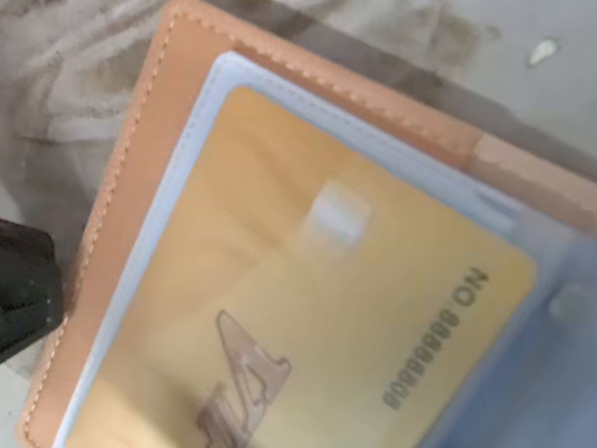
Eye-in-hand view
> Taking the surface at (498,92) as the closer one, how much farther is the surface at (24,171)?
approximately 1.2 inches
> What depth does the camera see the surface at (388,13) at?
approximately 4.2 inches
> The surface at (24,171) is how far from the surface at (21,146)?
approximately 0.2 inches
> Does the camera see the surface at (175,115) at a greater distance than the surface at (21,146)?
no
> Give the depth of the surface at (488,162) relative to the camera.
approximately 3.9 inches
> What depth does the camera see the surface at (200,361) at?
approximately 4.4 inches
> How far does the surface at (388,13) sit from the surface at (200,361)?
approximately 2.6 inches
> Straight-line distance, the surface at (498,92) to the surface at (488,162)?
approximately 0.5 inches
